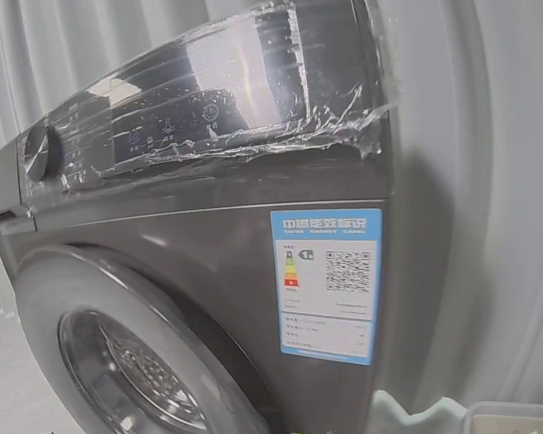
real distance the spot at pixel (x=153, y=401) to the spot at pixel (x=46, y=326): 251 mm.
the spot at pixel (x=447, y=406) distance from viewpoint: 765 mm.
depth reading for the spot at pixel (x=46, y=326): 330 mm.
